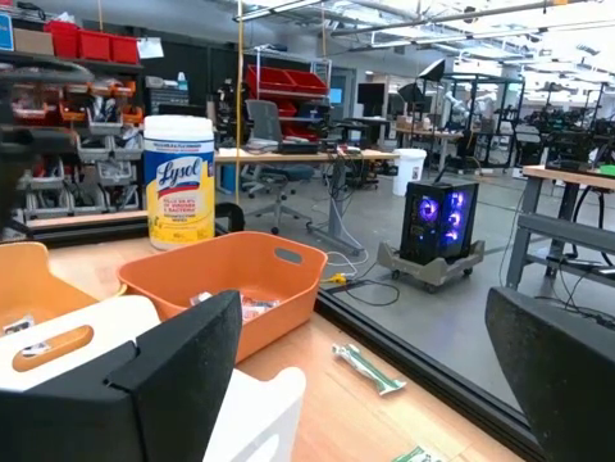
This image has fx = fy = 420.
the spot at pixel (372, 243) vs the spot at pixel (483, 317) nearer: spot at pixel (483, 317)
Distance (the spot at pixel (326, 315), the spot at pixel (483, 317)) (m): 1.98
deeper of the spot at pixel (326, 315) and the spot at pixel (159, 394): spot at pixel (326, 315)
